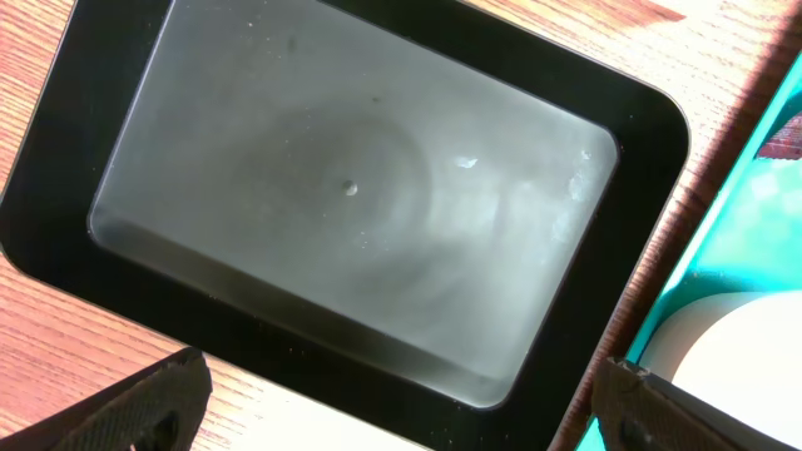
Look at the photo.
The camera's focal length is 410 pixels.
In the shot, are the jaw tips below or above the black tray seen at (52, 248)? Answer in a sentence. The jaw tips appear below the black tray seen at (52, 248) in the shot.
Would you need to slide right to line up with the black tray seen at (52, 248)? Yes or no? No
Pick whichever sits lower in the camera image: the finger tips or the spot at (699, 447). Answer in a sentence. In the camera image, the spot at (699, 447) appears lower than the finger tips.
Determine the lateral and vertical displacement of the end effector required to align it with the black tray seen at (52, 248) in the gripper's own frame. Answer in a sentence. In the gripper's frame, pointing the fingers straight at the black tray seen at (52, 248) calls for a shift of 17.4 cm to the left and 2.6 cm down.
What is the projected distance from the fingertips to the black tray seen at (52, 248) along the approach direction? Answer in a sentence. Along the gripper's pointing direction, the black tray seen at (52, 248) lies ahead of the fingertips by 10.5 cm.
